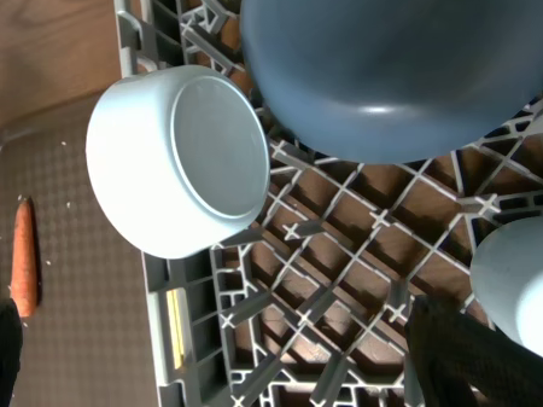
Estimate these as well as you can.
Q: Give the depth of the white bowl at column 175, row 145 relative to the camera. A rough figure will do. Tell me briefly.
A: Around 0.19 m.
Q: Across and up/down, how far is the white bowl at column 175, row 145 from where the TCP is pointing? A rough figure will do. Answer in a sentence.
A: Shift it 0.02 m left and 0.01 m up.
